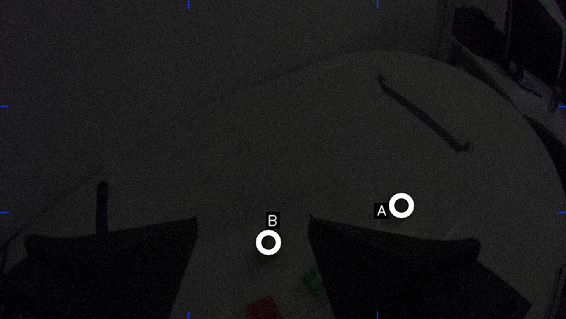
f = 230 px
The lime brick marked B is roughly 1.4 inches across.
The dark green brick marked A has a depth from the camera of 10.2 inches.
